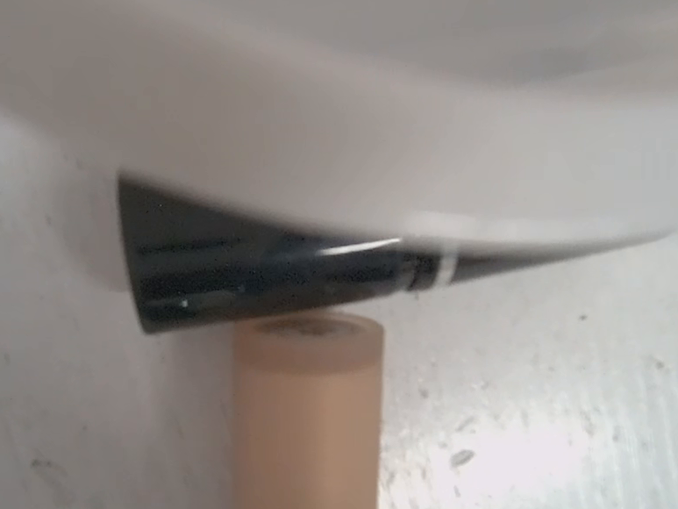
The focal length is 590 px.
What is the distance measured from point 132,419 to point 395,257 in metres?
0.048

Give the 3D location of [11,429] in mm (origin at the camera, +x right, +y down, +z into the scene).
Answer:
(-50, 26, 84)

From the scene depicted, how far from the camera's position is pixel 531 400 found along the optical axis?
0.105m

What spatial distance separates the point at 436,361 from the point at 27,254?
6.7cm

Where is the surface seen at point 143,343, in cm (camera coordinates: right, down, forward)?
(-3.0, 1.3, 8.8)

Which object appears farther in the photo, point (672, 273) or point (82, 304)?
point (672, 273)

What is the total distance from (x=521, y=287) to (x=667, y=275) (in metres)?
0.027

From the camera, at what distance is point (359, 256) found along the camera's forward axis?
0.075 metres

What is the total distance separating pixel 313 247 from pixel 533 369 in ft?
0.171

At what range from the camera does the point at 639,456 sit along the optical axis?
0.112 metres

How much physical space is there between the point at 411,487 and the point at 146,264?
61mm

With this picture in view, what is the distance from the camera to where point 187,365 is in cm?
9.0

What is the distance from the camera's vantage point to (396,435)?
0.327ft

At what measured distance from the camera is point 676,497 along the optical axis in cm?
11.5

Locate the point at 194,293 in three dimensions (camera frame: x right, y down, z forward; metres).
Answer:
(-0.017, 0.005, 0.069)

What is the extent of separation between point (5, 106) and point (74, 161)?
1.1cm

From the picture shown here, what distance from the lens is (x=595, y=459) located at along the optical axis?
0.110 m

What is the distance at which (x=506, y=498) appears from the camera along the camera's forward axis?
4.19 inches

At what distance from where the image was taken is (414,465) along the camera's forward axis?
10.1 cm
